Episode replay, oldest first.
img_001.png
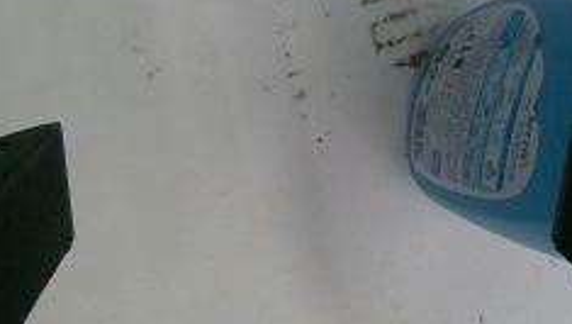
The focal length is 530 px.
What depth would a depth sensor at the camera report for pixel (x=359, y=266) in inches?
10.0 in.
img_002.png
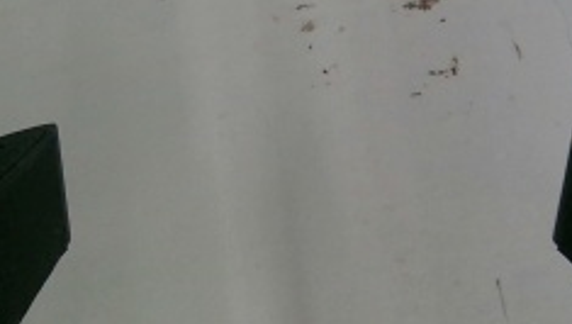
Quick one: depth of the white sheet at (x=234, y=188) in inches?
9.0 in.
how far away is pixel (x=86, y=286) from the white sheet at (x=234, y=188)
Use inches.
2.9 in.
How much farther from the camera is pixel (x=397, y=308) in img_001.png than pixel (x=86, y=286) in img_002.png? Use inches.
1.5 in.
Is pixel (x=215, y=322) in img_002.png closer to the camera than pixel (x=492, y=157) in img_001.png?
No.
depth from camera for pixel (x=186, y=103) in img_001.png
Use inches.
9.6 in.
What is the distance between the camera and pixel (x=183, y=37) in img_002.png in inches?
9.4 in.
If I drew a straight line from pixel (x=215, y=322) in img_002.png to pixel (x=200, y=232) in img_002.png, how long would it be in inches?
1.4 in.
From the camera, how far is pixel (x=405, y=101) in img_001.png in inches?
9.7 in.
